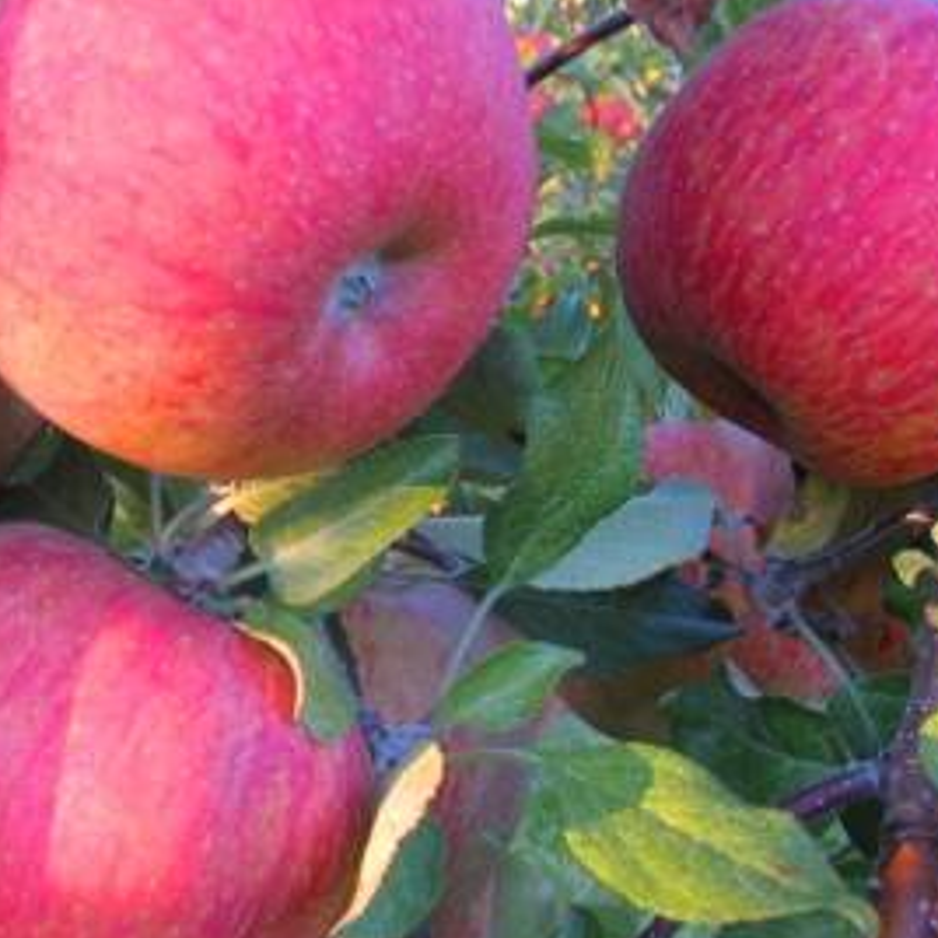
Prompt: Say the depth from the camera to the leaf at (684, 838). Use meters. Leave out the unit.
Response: 0.462

